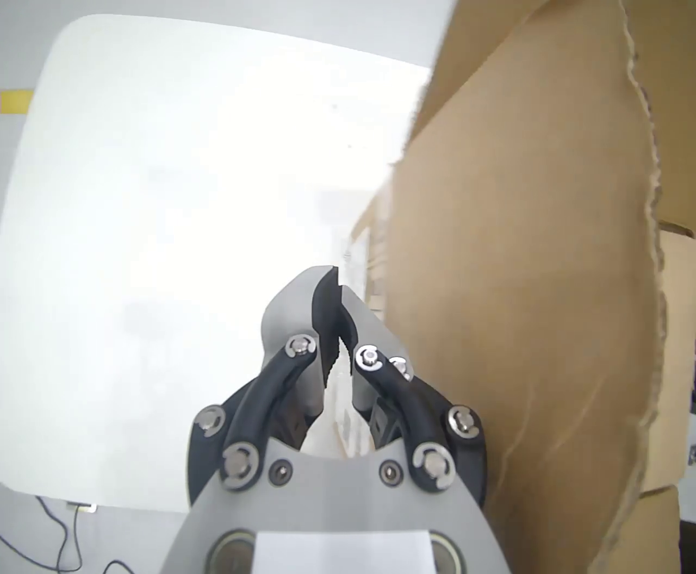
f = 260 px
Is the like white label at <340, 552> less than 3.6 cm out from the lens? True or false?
False

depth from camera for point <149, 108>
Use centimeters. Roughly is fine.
Roughly 29 cm

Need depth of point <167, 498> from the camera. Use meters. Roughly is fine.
Roughly 0.27 m

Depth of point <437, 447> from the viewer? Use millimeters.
Roughly 59 mm

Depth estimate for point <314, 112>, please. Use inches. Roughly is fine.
Roughly 13 in

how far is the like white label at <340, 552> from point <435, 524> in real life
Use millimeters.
Roughly 21 mm

